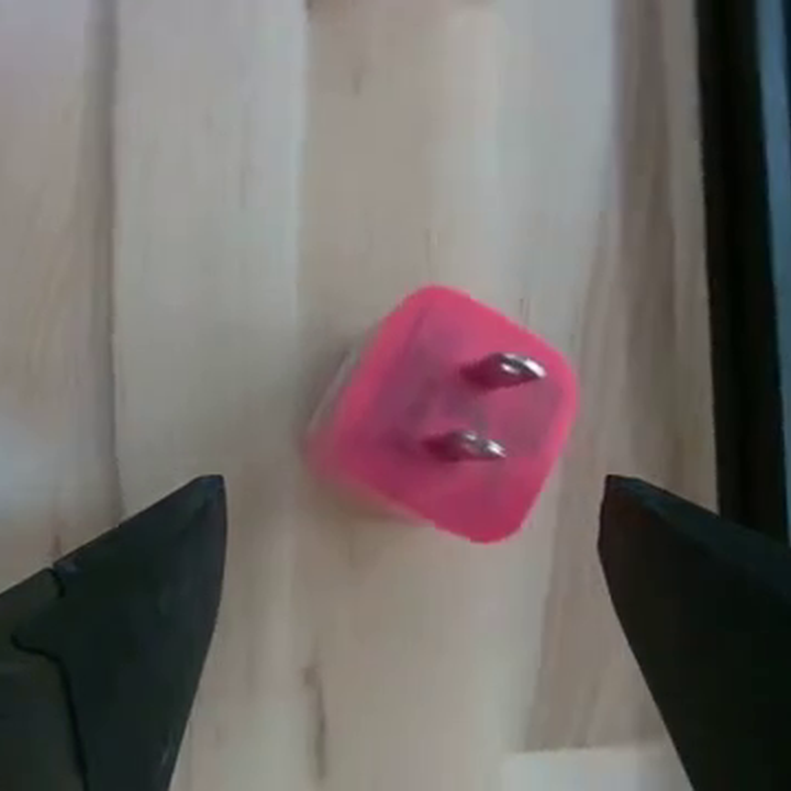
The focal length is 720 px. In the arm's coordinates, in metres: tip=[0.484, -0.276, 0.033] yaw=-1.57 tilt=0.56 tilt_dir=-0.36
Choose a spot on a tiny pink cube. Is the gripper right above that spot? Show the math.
Tiny pink cube: at (436, 418)
Going straight down, the gripper lands at: (431, 511)
Error right in the picture ≈ 0.000 m
Error up in the picture ≈ 0.014 m
Picture right, in the arm's axes = (cos(yaw), sin(yaw)) = (cos(-1.57), sin(-1.57)) = (0.001, -1.000)
Picture up, in the arm's axes = (-sin(yaw), cos(yaw)) = (1.000, 0.001)
Move = error right * picture right + error up * picture up = 0.000 * (0.001, -1.000) + 0.014 * (1.000, 0.001) = (0.014, 0.000) m
New position = tip + move = (0.484, -0.276) + (0.014, 0.000) = (0.498, -0.276) m
Length of the move = sqrt(0.014^2 + 0.000^2) = 0.014 m
Lined up (within 0.02 m)? 0.014 < 0.02, so yes
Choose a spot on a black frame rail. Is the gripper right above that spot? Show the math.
Black frame rail: at (750, 262)
Going straight down, the gripper lands at: (431, 511)
Error right in the picture ≈ 0.082 m
Error up in the picture ≈ 0.053 m
Picture right, in the arm's axes = (cos(yaw), sin(yaw)) = (cos(-1.57), sin(-1.57)) = (0.001, -1.000)
Picture up, in the arm's axes = (-sin(yaw), cos(yaw)) = (1.000, 0.001)
Move = error right * picture right + error up * picture up = 0.082 * (0.001, -1.000) + 0.053 * (1.000, 0.001) = (0.053, -0.082) m
New position = tip + move = (0.484, -0.276) + (0.053, -0.082) = (0.537, -0.358) m
Length of the move = sqrt(0.053^2 + (-0.082)^2) = 0.098 m
Lined up (within 0.02 m)? 0.098 >= 0.02, so no
